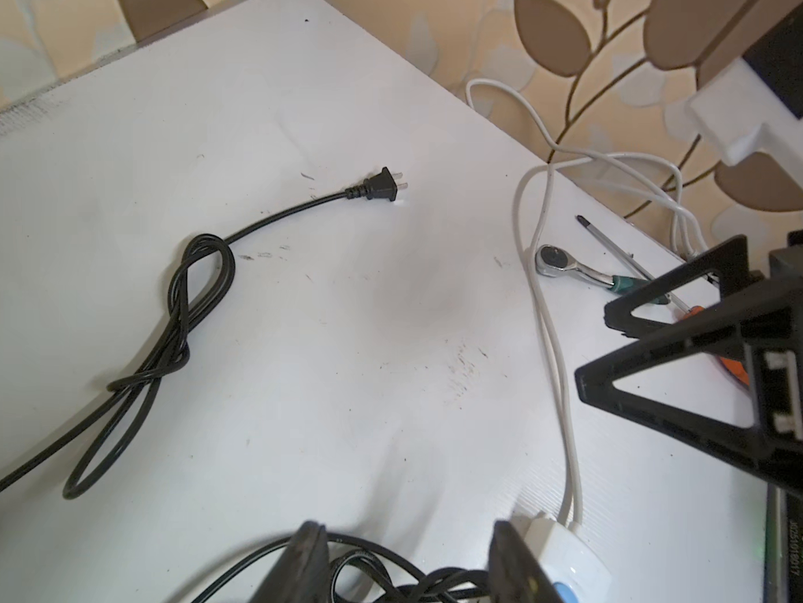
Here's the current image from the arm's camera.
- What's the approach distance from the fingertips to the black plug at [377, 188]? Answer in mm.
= 304
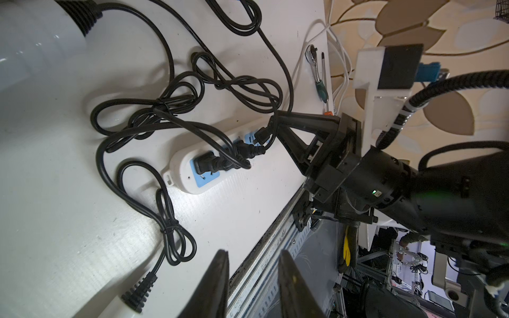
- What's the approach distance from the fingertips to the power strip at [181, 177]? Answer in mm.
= 100
